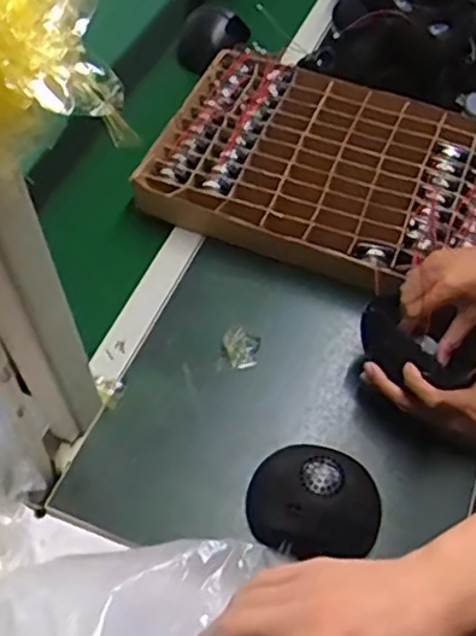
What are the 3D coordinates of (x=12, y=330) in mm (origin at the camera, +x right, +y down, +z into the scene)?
(-174, 9, 557)

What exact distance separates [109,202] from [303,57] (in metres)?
0.39

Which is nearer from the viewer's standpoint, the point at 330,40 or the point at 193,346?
the point at 193,346

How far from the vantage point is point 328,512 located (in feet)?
2.16

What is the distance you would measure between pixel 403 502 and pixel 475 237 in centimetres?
34.0

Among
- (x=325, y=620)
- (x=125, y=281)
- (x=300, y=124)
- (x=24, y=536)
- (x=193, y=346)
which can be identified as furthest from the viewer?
(x=125, y=281)

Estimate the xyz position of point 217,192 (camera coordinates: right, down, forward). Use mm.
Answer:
(-26, -158, 880)

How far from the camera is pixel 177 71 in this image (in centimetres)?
109.0

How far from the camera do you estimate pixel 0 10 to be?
1.090 ft

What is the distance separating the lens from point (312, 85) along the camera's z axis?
988 millimetres

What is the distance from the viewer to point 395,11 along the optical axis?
1022 mm

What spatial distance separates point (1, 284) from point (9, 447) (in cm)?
24.5

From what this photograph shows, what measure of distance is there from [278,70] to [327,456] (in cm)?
58.6

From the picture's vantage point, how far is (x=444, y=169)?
0.91 metres

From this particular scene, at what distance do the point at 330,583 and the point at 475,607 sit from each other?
0.08 metres

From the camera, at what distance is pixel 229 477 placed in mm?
741

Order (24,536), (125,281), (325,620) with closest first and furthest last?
(325,620), (24,536), (125,281)

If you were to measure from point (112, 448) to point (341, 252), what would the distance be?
34.2cm

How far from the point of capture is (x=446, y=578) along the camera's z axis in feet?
1.24

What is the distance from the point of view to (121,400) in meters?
0.78

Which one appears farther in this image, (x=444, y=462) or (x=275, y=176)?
(x=275, y=176)

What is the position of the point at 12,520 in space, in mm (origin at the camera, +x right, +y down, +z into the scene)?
(-212, 191, 685)

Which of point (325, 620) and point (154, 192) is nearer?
point (325, 620)
